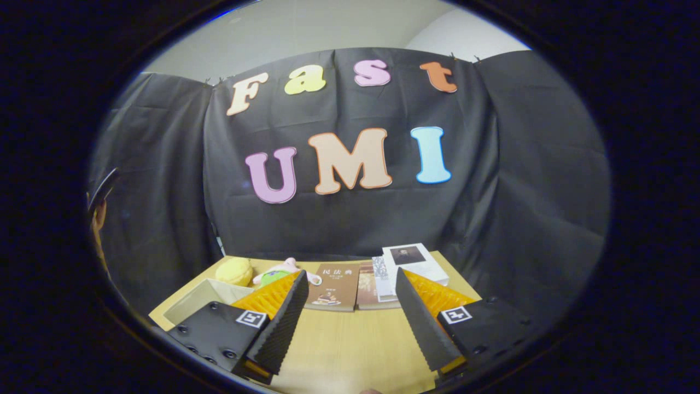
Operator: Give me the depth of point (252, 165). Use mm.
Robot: Approx. 835 millimeters.
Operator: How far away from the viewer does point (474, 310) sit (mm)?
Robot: Approx. 63 millimeters.
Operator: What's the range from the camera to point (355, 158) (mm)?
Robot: Approx. 804 millimeters.
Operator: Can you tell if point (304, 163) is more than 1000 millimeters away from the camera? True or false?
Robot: False.
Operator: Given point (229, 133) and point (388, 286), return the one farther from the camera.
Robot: Point (229, 133).
